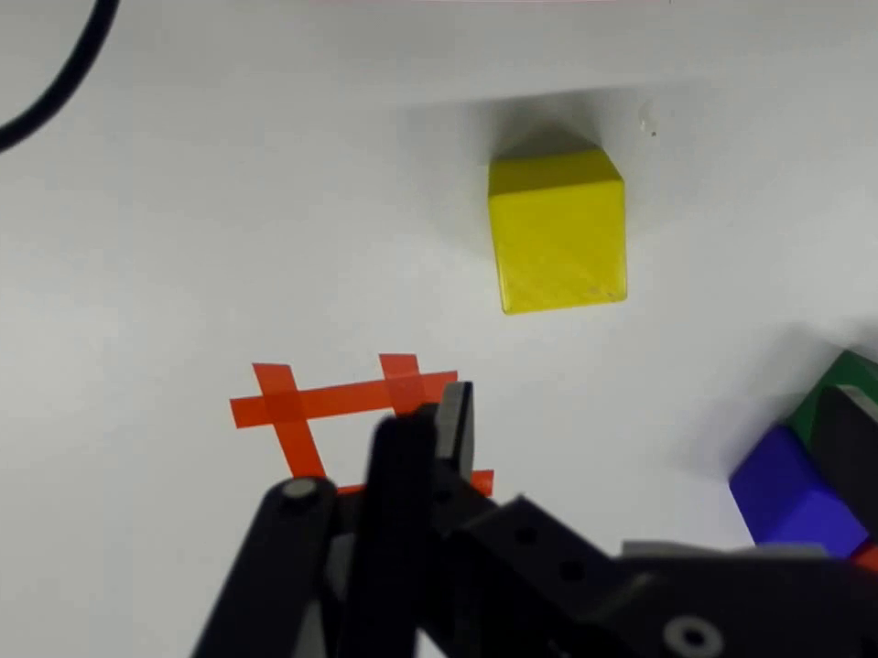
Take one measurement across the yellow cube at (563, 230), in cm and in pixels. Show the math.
Real size ≈ 4.9 cm
Opposite edges: (494, 238), (625, 223)
Size in pixels = √((625 − 494)² + (238 − 223)²) = 132 px
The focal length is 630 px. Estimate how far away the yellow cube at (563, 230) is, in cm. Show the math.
Depth = focal length × real size ÷ size in pixels = 630 × 4.9 ÷ 132 = 23.4 cm
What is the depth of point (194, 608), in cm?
39.9
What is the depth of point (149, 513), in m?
0.360
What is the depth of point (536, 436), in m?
0.342
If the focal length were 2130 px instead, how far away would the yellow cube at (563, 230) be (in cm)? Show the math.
Depth = focal length × real size ÷ size in pixels = 2130 × 4.9 ÷ 132 = 79.1 cm
